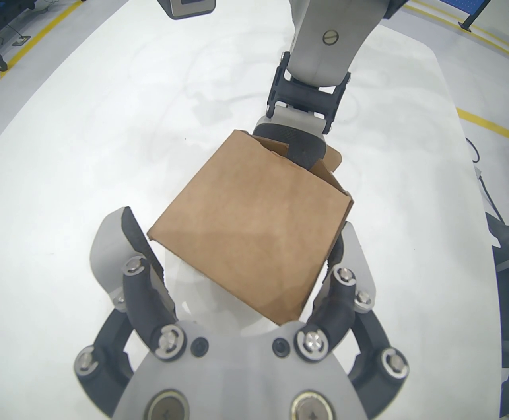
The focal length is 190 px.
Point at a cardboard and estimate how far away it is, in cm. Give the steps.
Position in the image: (257, 222)
Edges: (197, 173), (325, 259)
Size in pixels = √((325 - 197)² + (259 - 173)²) = 154 px
Actual size ≈ 8.1 cm
Distance = focal length × actual size / size in pixels = 190 × 8.1 / 154 = 10.0 cm
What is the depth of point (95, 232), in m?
0.163
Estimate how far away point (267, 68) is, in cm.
25.6
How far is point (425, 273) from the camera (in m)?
0.179
